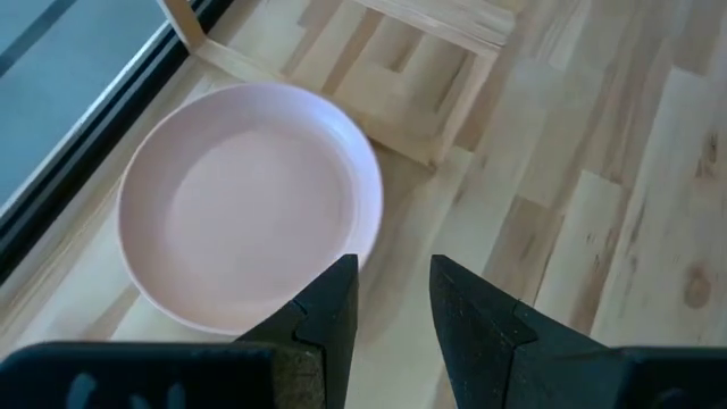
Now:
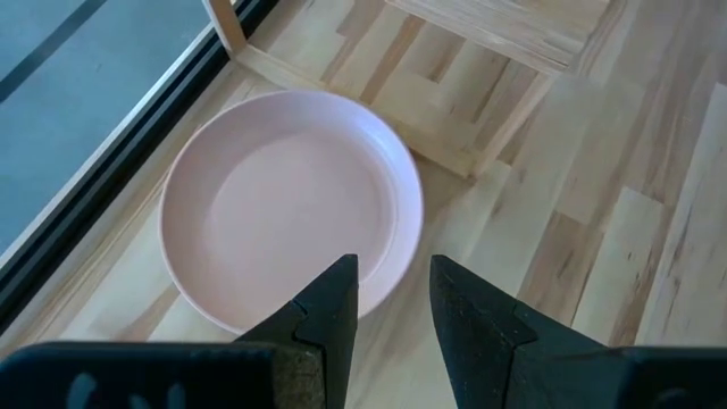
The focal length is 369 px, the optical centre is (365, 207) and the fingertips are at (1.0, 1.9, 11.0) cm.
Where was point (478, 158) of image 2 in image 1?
[437, 144]
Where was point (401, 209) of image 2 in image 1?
[362, 199]
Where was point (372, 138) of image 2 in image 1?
[333, 130]
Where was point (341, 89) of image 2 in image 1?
[302, 81]
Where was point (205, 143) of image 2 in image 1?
[163, 138]
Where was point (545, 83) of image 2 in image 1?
[486, 65]
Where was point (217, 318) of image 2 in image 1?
[179, 316]
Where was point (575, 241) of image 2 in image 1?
[536, 225]
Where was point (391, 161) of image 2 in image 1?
[352, 153]
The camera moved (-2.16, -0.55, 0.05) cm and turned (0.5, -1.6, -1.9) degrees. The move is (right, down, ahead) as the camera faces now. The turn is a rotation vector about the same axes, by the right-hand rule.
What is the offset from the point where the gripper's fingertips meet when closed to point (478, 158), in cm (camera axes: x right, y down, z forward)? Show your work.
In image 1: (437, 144)
Lens distortion: small
With the camera's turn undone = (437, 144) rotated by (-0.5, 1.6, 1.9) degrees = (450, 150)
Shift in x = 450 - 478 = -28 px
Pixels from centre = 450 - 365 = 85 px
Depth = (focal length · move right - pixels from centre · move ahead) / shift = (369 · (-2.16) - 85 · 0.05) / (-28) = (-797.04 - 4.25) / (-28) = -801.29 / (-28) = 28.6 cm
Right of the camera = (x - centre x) · depth / focal length = (478 - 365) · 28.6 / 369 = 8.8 cm
Down from the camera = (y - centre y) · depth / focal length = (158 - 207) · 28.6 / 369 = -3.8 cm
From the fingertips = (right, down, depth) - fingertips = (8.8, -3.8, 28.6) - (1.0, 1.9, 11.0) = (7.8, -5.7, 17.6) cm
Between the fingers? no
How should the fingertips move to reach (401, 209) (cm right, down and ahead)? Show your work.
In image 1: (362, 199)
Lens distortion: small
With the camera's turn undone = (362, 199) rotated by (-0.5, 1.6, 1.9) degrees = (373, 202)
Shift in x = 373 - 401 = -28 px
Pixels from centre = 373 - 365 = 8 px
Depth = (focal length · move right - pixels from centre · move ahead) / shift = (369 · (-2.16) - 8 · 0.05) / (-28) = (-797.04 - 0.4) / (-28) = -797.44 / (-28) = 28.5 cm
Right of the camera = (x - centre x) · depth / focal length = (401 - 365) · 28.5 / 369 = 2.8 cm
Down from the camera = (y - centre y) · depth / focal length = (209 - 207) · 28.5 / 369 = 0.2 cm
From the fingertips = (right, down, depth) - fingertips = (2.8, 0.2, 28.5) - (1.0, 1.9, 11.0) = (1.8, -1.7, 17.5) cm
Between the fingers? no
